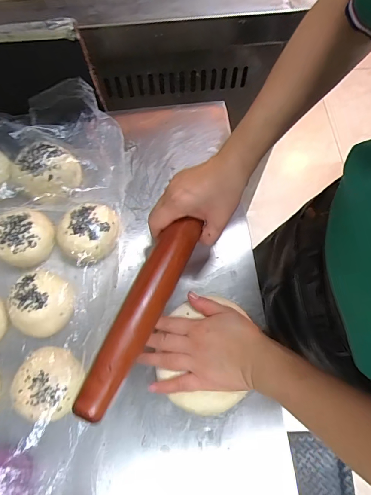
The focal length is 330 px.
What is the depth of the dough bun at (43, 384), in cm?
39.0
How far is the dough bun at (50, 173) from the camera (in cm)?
47.0
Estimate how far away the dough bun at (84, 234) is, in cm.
44.7
